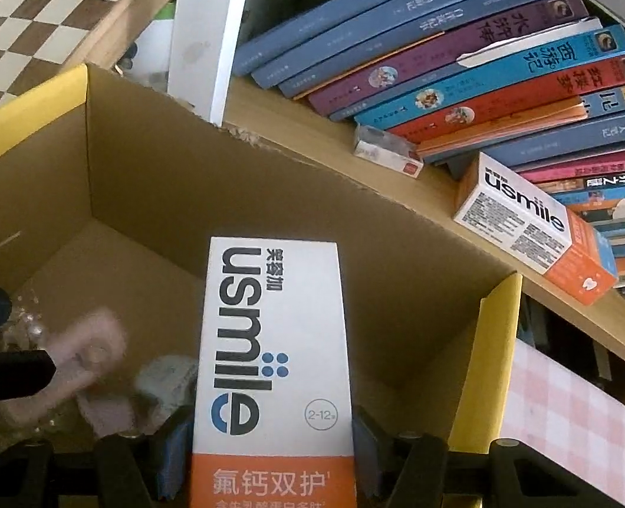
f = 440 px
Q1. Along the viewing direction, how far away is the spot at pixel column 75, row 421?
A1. around 7 inches

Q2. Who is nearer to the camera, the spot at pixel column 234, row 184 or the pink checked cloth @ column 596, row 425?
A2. the spot at pixel column 234, row 184

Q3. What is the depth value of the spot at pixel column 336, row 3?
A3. around 12 inches

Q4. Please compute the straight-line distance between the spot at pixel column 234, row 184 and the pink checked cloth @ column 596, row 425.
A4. around 13 inches

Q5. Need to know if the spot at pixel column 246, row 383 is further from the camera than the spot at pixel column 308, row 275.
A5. no

